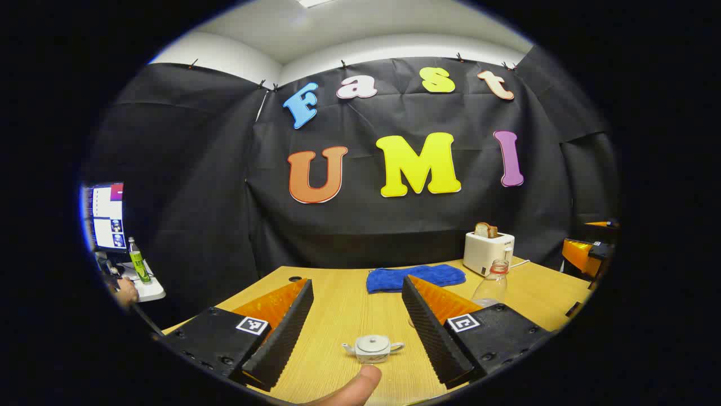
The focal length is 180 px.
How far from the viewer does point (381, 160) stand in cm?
74.0

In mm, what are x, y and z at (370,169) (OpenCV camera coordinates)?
(52, -180, 749)

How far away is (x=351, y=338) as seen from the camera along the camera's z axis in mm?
283

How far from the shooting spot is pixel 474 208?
638 millimetres

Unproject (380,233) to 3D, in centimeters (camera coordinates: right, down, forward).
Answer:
(9.0, 12.3, 71.4)

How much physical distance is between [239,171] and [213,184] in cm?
17.4

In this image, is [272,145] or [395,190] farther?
[272,145]

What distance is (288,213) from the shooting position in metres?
0.786

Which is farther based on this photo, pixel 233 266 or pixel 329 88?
pixel 329 88

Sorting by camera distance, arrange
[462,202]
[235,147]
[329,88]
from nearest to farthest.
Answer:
[462,202] → [235,147] → [329,88]

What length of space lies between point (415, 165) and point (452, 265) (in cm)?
49.1

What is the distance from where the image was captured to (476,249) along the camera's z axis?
1.734 feet

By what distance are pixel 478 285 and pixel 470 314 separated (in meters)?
0.538

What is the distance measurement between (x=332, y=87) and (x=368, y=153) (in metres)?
0.578

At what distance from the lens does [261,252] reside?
2.648 feet

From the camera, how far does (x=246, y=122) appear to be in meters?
0.798

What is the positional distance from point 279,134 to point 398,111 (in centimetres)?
63.1

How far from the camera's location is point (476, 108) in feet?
2.079

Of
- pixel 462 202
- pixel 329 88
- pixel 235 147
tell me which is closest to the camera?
pixel 462 202

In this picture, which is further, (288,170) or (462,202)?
(288,170)

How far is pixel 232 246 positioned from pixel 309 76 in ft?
4.056

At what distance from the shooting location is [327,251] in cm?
76.3

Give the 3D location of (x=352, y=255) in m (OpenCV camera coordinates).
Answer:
(-0.025, 0.238, 0.745)
